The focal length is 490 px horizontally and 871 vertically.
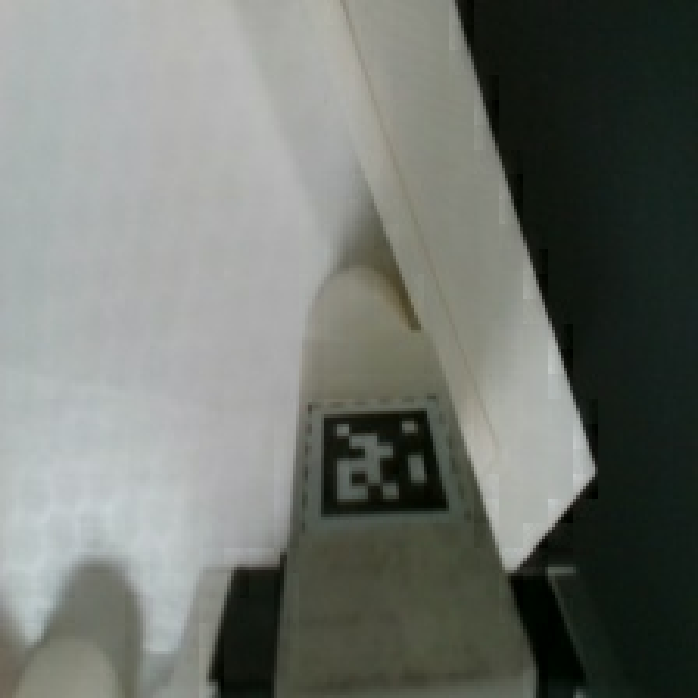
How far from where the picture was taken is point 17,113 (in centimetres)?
12.9

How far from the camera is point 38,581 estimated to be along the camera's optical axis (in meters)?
0.15

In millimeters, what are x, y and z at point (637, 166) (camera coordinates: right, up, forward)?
(85, 30, 148)

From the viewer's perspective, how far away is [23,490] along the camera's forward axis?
0.485 feet

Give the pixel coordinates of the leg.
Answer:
[384, 437]

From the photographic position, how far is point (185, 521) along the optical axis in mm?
154

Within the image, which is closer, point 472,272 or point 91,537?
point 472,272

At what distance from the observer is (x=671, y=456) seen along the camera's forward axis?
0.552 ft

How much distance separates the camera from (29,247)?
0.445 feet

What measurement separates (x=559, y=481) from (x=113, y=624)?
138mm

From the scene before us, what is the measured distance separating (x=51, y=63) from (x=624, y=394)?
178 mm

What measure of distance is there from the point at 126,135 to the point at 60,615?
0.09 metres

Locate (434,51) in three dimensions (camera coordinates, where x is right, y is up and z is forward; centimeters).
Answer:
(1.8, 3.6, 10.9)

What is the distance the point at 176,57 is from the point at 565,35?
10.7 cm

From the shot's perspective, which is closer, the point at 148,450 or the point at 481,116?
the point at 481,116

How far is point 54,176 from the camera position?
0.13m

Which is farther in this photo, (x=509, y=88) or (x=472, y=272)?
(x=509, y=88)

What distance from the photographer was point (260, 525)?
157 millimetres
